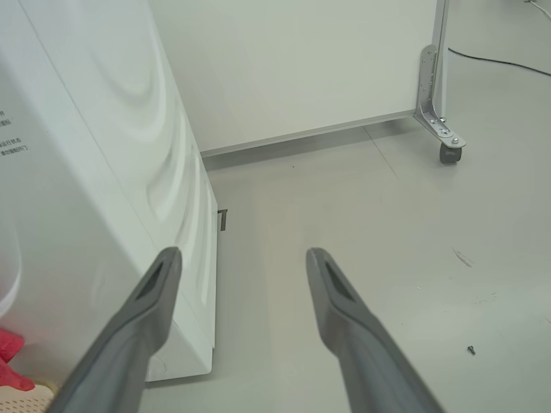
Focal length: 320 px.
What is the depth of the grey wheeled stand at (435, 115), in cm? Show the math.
Actual size ≈ 24.6 cm
Opposite edges: (420, 63), (450, 163)
Size in pixels = √((450 − 420)² + (163 − 63)²) = 104 px
Depth = focal length × actual size / size in pixels = 320 × 24.6 / 104 = 75.7 cm
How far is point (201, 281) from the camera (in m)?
0.506
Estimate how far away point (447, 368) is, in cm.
43.1
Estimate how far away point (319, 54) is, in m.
0.715
